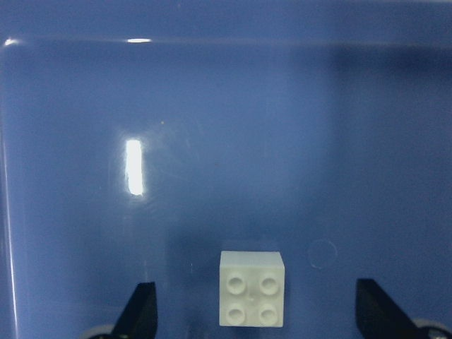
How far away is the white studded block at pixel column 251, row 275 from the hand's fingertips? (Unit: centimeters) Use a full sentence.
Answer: From the end effector fingertips to the white studded block at pixel column 251, row 275 it is 0.6 cm.
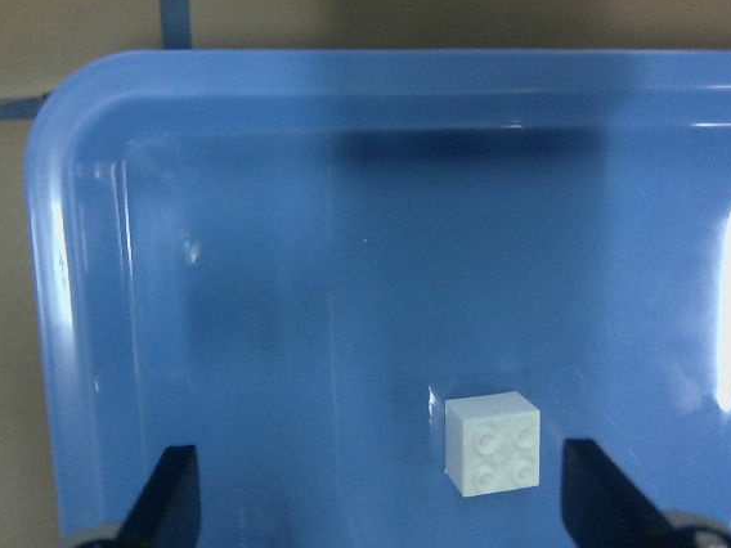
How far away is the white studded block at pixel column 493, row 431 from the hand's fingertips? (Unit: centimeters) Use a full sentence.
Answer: From the end effector fingertips to the white studded block at pixel column 493, row 431 it is 8.5 cm.
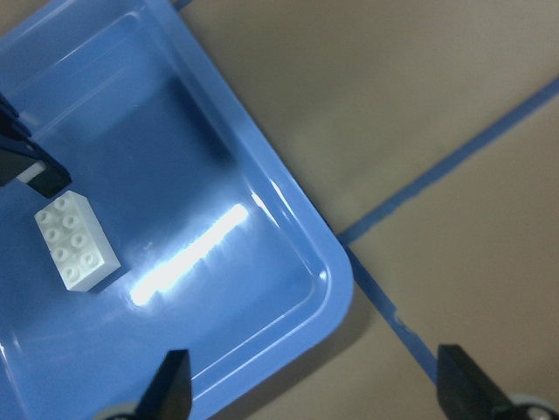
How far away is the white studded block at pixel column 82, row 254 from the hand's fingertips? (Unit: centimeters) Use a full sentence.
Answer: From the end effector fingertips to the white studded block at pixel column 82, row 254 it is 21.0 cm.
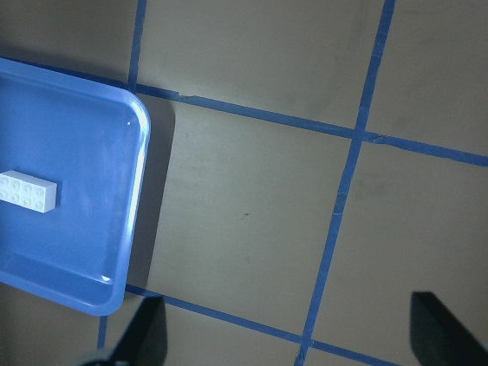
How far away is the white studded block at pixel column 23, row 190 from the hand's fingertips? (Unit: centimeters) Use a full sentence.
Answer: From the end effector fingertips to the white studded block at pixel column 23, row 190 it is 41.7 cm.
